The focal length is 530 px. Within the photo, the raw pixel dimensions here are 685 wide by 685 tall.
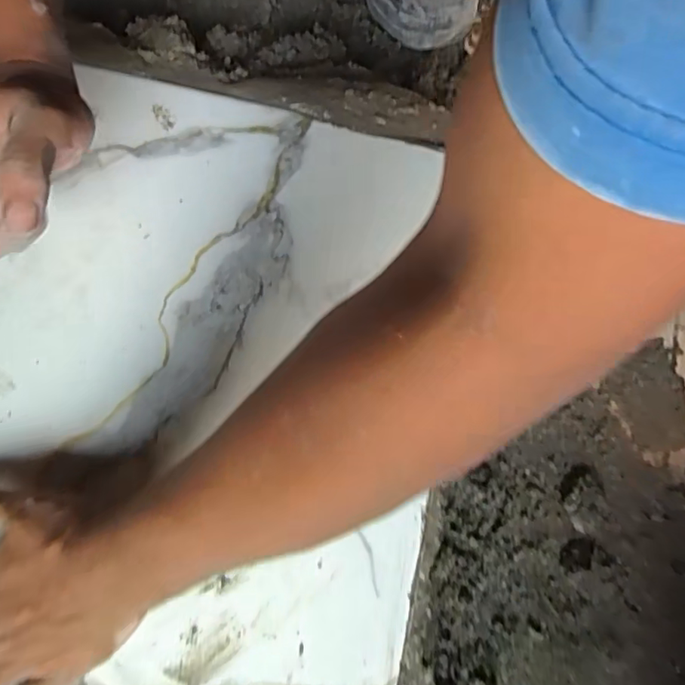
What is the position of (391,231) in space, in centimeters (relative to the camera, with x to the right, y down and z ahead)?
(3.2, -8.0, 37.6)

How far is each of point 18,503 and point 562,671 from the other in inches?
15.36

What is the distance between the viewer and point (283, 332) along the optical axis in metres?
0.36

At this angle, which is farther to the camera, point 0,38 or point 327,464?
point 0,38

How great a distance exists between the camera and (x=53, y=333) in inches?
13.28

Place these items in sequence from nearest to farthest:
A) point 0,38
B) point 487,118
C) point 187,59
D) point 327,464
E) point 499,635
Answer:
point 487,118 < point 327,464 < point 0,38 < point 187,59 < point 499,635

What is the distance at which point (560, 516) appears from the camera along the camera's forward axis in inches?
17.78

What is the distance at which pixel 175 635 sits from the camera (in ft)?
1.10

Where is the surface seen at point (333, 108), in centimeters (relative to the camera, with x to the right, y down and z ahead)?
(-0.8, -17.5, 37.9)

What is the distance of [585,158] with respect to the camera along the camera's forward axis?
117 millimetres

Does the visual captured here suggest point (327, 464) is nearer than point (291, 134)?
Yes

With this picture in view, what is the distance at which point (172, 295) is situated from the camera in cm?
35.1

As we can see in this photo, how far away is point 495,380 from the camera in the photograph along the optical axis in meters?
0.16

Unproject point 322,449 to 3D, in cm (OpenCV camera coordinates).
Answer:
(-0.8, 3.5, 18.8)

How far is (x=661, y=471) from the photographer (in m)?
0.47

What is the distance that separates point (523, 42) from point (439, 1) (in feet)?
1.26

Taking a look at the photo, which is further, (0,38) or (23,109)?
(0,38)

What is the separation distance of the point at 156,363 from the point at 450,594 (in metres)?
0.26

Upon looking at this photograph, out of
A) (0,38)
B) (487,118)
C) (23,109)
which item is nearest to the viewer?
(487,118)

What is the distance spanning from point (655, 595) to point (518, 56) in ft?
1.50

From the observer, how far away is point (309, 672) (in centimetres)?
34.6

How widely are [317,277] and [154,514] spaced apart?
0.19 m

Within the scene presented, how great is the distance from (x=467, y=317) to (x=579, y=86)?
6.2 centimetres
